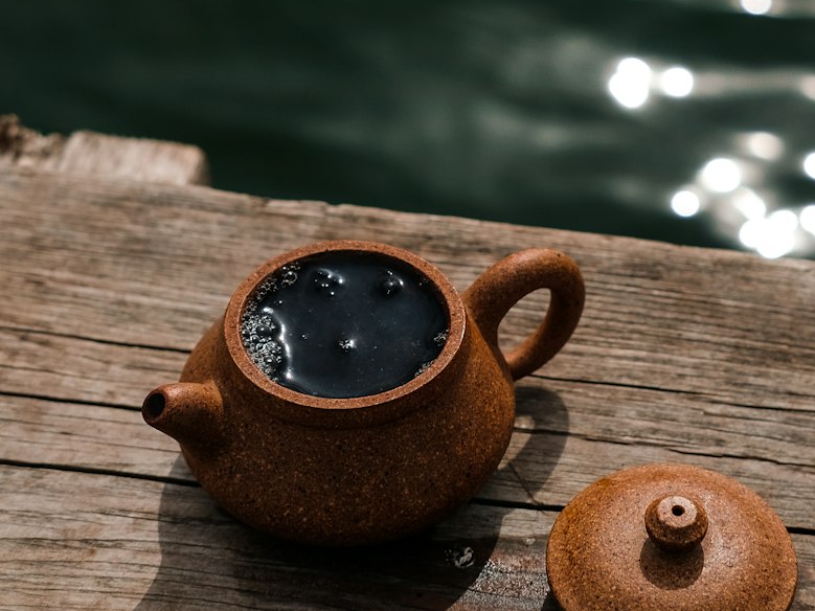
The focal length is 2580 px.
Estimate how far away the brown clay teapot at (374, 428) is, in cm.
65.6
